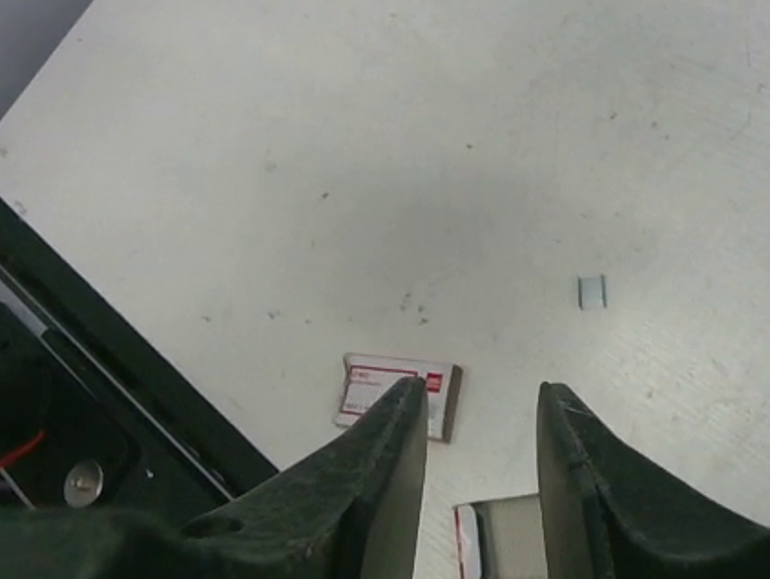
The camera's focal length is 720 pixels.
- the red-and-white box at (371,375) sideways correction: 6.3 cm left.
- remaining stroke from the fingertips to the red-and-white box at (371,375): 13.8 cm.
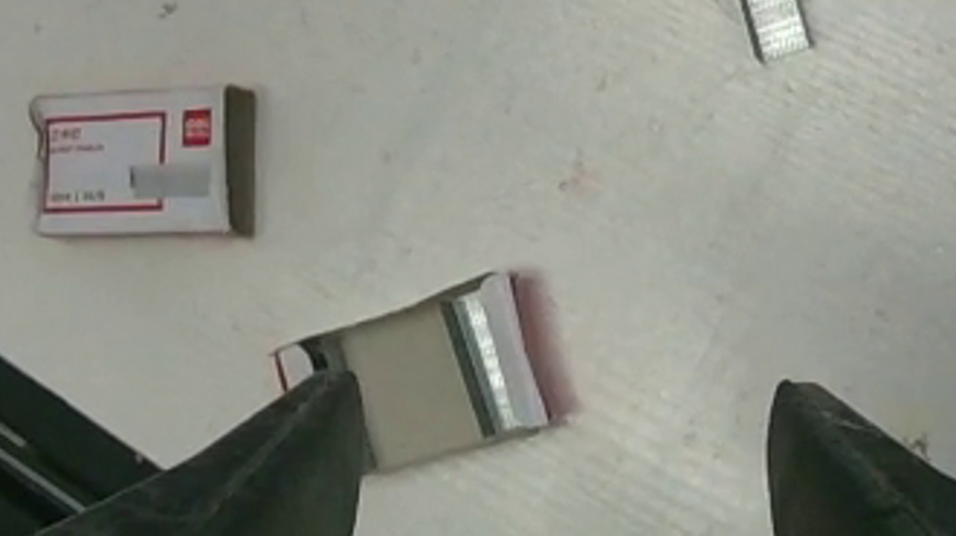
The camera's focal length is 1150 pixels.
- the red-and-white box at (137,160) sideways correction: 11.7 cm left.
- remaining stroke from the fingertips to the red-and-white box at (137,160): 13.5 cm.
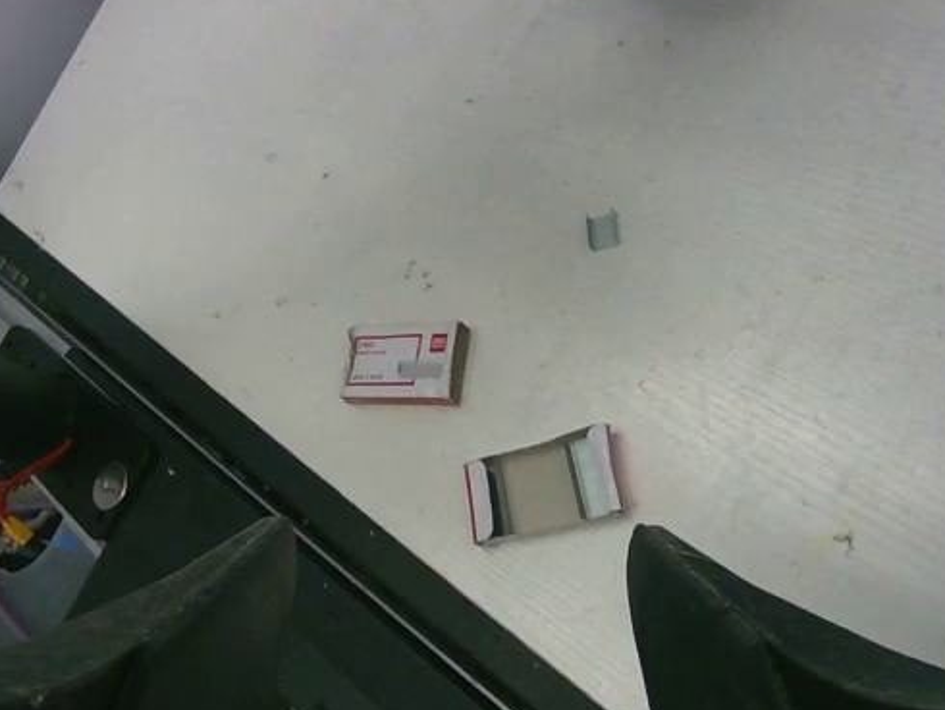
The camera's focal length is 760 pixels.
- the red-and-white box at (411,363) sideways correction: 2.8 cm left.
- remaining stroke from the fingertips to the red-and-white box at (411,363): 18.7 cm.
